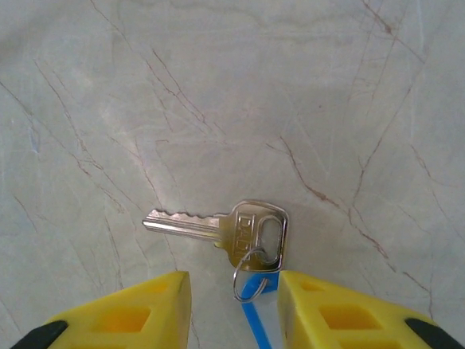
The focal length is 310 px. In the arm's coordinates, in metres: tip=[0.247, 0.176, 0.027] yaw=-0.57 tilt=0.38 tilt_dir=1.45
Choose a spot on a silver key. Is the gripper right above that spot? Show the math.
Silver key: pixel (240, 229)
Where the gripper would land: (241, 264)
Gap right in the picture ≈ 0.000 m
Gap up in the picture ≈ 0.012 m
Picture right, in the arm's axes = (cos(yaw), sin(yaw)) = (cos(-0.57), sin(-0.57)) = (0.842, -0.540)
Picture up, in the arm's axes = (-sin(yaw), cos(yaw)) = (0.540, 0.842)
Move = gap right × picture right + gap up × picture up = 0.000 × (0.842, -0.540) + 0.012 × (0.540, 0.842) = (0.006, 0.010) m
Target = tip + move = (0.247, 0.176) + (0.006, 0.010) = (0.253, 0.186) m
Distance to move = √(0.006² + 0.010²) = 0.012 m
Lined up (within 0.02 m)? 0.012 < 0.02, so yes
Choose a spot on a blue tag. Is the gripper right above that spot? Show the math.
Blue tag: pixel (258, 320)
Where the gripper would land: (241, 264)
Gap right in the picture ≈ 0.005 m
Gap up in the picture ≈ -0.023 m
Picture right, in the arm's axes = (cos(yaw), sin(yaw)) = (cos(-0.57), sin(-0.57)) = (0.842, -0.540)
Picture up, in the arm's axes = (-sin(yaw), cos(yaw)) = (0.540, 0.842)
Move = gap right × picture right + gap up × picture up = 0.005 × (0.842, -0.540) + (-0.023) × (0.540, 0.842) = (-0.008, -0.022) m
Target = tip + move = (0.247, 0.176) + (-0.008, -0.022) = (0.239, 0.154) m
Distance to move = √((-0.008)² + (-0.022)²) = 0.023 m
Lined up (within 0.02 m)? 0.023 ≥ 0.02, so no
